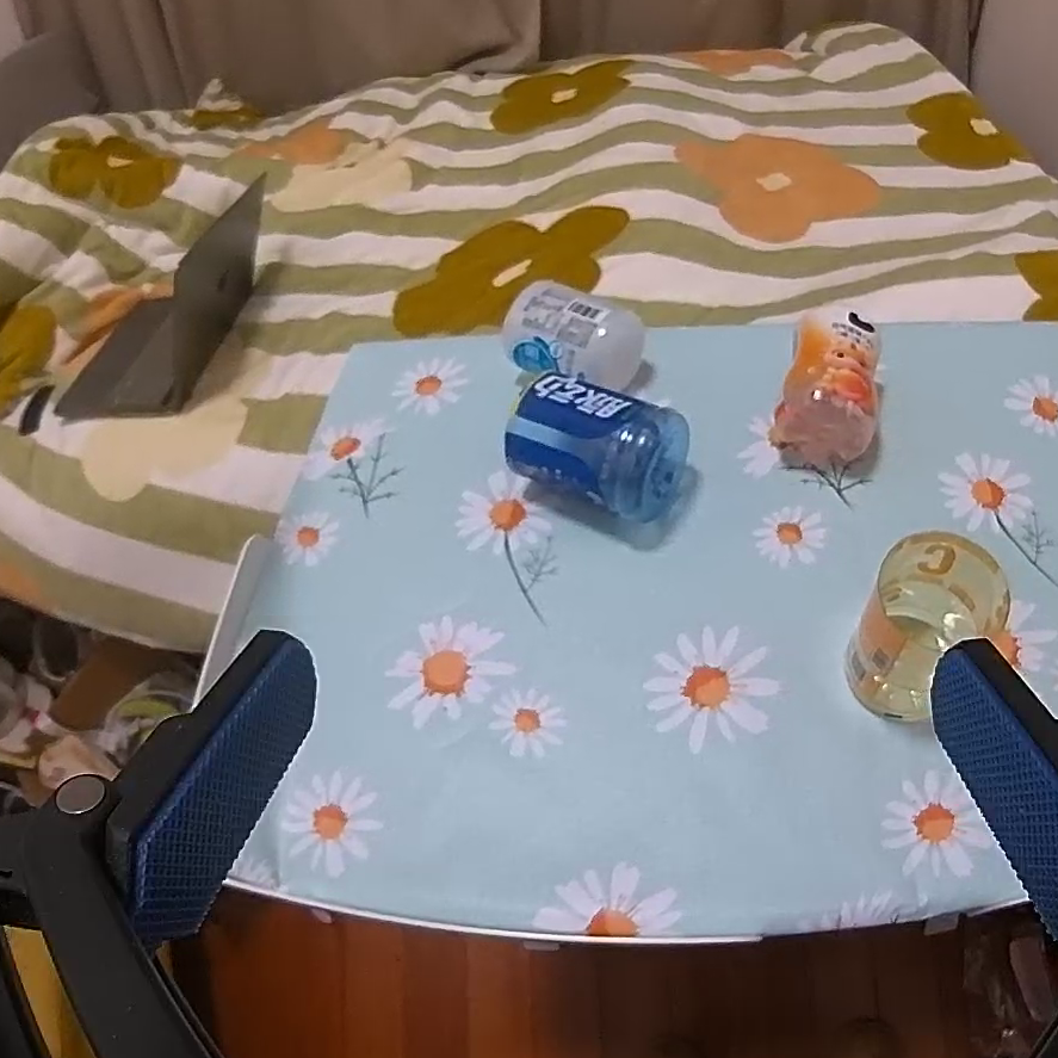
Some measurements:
Input: Please report the distance between the lens and the laptop seen at (x=178, y=332). In cm, please. A rough figure will do. Spell it out.
Output: seventy-three centimetres
Input: Need to know how long the orange cup seen at (x=830, y=403) is before moving on. In cm, please. A rough figure will do. Spell it out.
Output: ten centimetres
Input: Exceeds 10 centimetres in width: the orange cup seen at (x=830, y=403)? (yes/no)
Output: no
Input: For this photo, is the orange cup seen at (x=830, y=403) or the daisy tablecloth seen at (x=633, y=774) closer to the camera?
Output: the daisy tablecloth
Input: How far into the scene is the white cup seen at (x=574, y=332), counting from the camera? In cm, please. A rough figure will do. Spell it out.
Output: forty-five centimetres
Input: The flowered quilt seen at (x=633, y=175) and the yellow cup seen at (x=923, y=624): which one is nearer to the camera?
Output: the yellow cup
